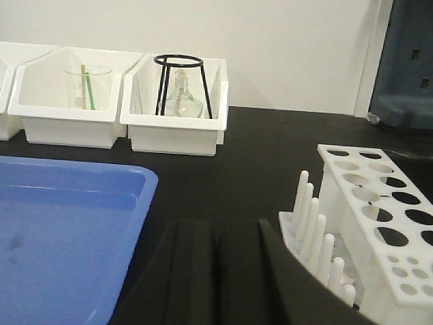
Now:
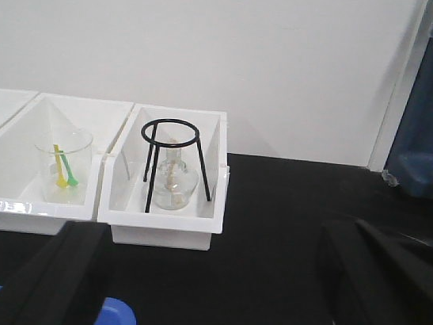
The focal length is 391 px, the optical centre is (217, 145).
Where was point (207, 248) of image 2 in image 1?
[213, 154]
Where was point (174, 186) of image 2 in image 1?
[182, 109]
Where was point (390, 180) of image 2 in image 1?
[373, 119]
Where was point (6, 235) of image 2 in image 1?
[39, 146]
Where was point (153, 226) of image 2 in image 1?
[166, 125]
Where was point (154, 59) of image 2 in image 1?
[161, 19]
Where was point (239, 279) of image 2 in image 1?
[242, 171]
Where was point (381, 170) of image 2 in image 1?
[365, 115]
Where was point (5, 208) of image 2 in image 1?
[41, 114]
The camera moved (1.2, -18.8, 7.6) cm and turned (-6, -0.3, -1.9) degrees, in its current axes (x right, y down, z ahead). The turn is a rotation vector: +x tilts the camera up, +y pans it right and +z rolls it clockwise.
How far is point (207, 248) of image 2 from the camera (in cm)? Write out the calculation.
Match in image 1: (213, 154)
Lens distortion: small
With the camera's turn undone = (213, 154) rotated by (6, 0.3, 1.9) degrees = (215, 113)
Disparity in y = 113 − 248 = -135 px
Pixels from centre = 113 − 145 = -32 px
Depth = (focal length × move down − pixels from centre × move ahead) / disparity = (391 × (-18.8) − (-32) × 7.6) / (-135) = (-7350.8 − (-243.2)) / (-135) = -7107.6 / (-135) = 52.6 cm
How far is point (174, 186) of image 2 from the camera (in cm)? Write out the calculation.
Match in image 1: (182, 109)
Lens distortion: small
With the camera's turn undone = (182, 109) rotated by (6, 0.3, 1.9) degrees = (185, 66)
Disparity in y = 66 − 186 = -120 px
Pixels from centre = 66 − 145 = -79 px
Depth = (focal length × move down − pixels from centre × move ahead) / disparity = (391 × (-18.8) − (-79) × 7.6) / (-120) = (-7350.8 − (-600.4)) / (-120) = -6750.4 / (-120) = 56.3 cm
